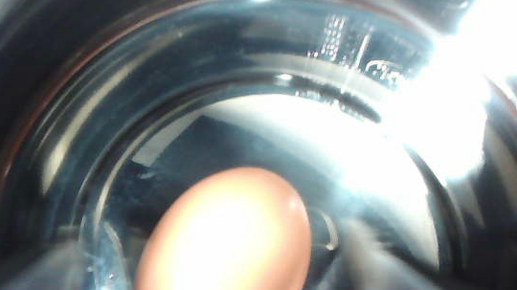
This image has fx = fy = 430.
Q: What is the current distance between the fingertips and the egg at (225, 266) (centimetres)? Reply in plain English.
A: Distance from the claw tips to the egg at (225, 266) is estimated at 3.4cm.
